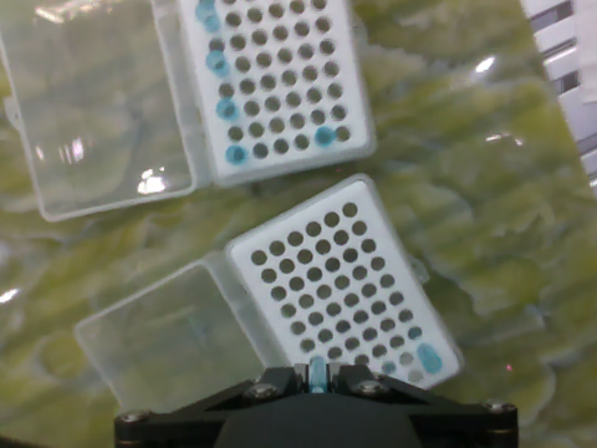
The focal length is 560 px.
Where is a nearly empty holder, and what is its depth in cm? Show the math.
Pixel: (342, 296)
Opposite edges: (278, 340), (413, 270)
Size in pixels = √((413 - 278)² + (340 - 270)²) = 152 px
Actual size ≈ 8.8 cm
Distance from the camera = focal length · actual size / size in pixels = 560 · 8.8 / 152 = 32.4 cm
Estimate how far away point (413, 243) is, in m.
0.376
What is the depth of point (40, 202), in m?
0.380
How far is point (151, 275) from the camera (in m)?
0.386
